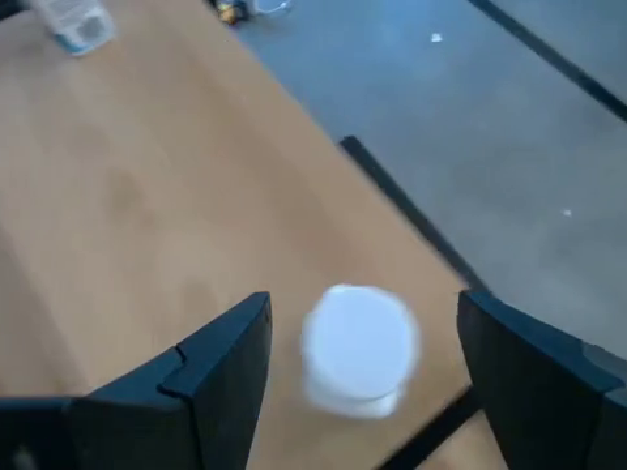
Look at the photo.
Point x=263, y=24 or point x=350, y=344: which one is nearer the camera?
Point x=350, y=344
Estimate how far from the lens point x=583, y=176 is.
1.37 m
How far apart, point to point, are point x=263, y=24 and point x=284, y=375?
1.72 m
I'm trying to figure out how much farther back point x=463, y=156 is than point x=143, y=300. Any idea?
1.17 m
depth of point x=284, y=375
0.22 m
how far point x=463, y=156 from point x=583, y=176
0.41 m
